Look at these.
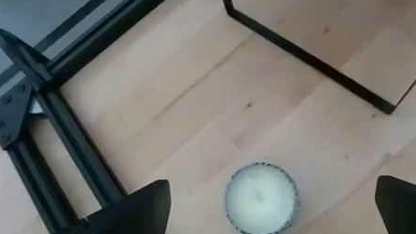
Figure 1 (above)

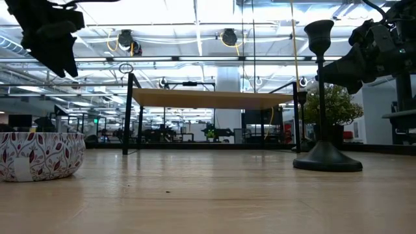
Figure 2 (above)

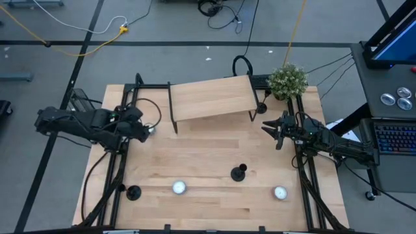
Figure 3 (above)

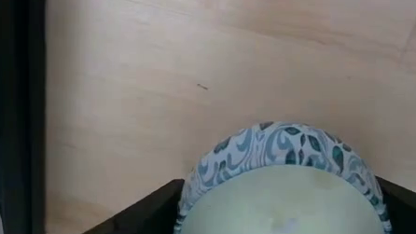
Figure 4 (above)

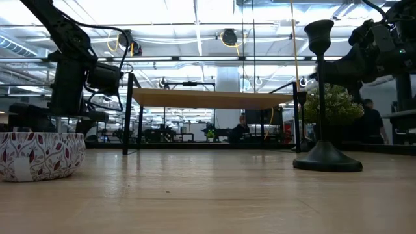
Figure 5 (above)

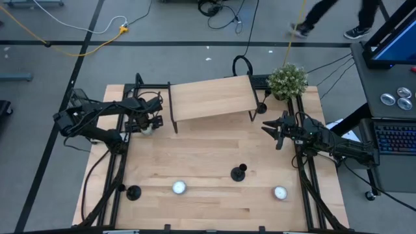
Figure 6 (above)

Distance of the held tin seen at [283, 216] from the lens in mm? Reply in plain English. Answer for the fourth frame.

Roughly 81 millimetres from the viewpoint.

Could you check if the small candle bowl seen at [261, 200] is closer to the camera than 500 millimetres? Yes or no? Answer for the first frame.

Yes

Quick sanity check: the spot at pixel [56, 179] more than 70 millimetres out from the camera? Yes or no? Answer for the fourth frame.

Yes

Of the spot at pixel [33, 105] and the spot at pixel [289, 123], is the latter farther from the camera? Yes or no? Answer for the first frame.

No

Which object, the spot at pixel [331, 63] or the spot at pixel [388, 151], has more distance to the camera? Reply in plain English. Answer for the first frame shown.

The spot at pixel [331, 63] is deeper.

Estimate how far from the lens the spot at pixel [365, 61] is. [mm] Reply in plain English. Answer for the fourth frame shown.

About 89 millimetres from the camera.

